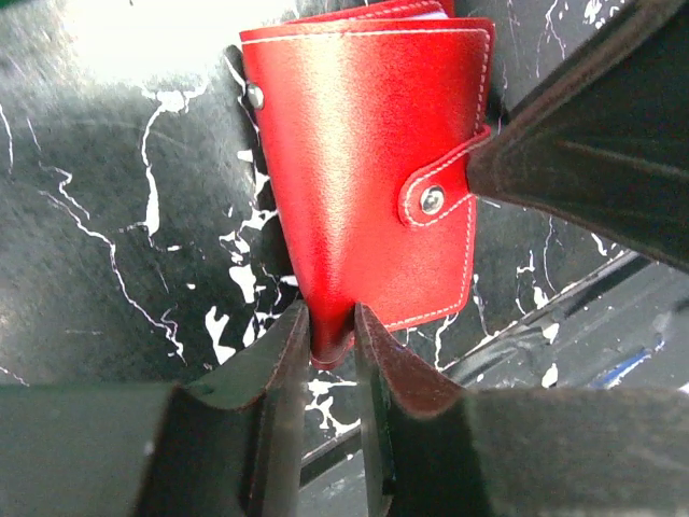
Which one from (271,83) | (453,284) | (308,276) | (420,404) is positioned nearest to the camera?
(420,404)

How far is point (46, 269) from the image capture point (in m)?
0.12

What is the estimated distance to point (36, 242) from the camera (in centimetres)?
11.8

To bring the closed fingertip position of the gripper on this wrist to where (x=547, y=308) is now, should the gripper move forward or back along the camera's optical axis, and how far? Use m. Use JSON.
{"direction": "forward", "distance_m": 0.062}

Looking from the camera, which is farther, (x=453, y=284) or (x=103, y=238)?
(x=453, y=284)

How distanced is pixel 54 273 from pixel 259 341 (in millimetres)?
69

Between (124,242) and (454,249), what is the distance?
0.11 metres

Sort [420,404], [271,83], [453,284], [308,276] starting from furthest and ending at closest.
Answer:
[453,284], [308,276], [271,83], [420,404]

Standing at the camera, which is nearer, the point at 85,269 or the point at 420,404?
the point at 420,404

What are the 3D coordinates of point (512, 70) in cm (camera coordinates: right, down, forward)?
(6.6, -7.1, 15.6)

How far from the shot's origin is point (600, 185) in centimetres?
10.9

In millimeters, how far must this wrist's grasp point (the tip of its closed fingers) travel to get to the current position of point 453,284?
48

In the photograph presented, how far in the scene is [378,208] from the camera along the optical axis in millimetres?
131

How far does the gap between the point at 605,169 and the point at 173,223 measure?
0.12 m

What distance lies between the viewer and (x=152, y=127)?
0.390 ft

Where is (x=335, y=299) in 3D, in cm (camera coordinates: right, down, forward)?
(0.0, 1.2, 13.8)

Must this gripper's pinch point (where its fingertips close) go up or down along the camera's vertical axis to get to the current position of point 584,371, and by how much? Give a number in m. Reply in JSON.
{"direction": "down", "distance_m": 0.046}

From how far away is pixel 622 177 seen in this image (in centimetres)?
10.4

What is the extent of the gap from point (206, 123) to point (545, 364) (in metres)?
0.21

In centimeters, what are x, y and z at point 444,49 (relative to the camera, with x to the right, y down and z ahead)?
(3.0, -6.0, 11.8)

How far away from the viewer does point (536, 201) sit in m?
0.13

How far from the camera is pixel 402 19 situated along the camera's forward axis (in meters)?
0.11

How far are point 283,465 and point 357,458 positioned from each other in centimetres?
13.2

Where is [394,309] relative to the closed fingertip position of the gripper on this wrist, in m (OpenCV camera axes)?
(0.023, -0.001, 0.002)

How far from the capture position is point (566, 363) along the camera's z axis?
238 mm

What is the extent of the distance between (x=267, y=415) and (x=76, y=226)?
93mm

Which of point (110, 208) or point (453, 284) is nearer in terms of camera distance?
point (110, 208)
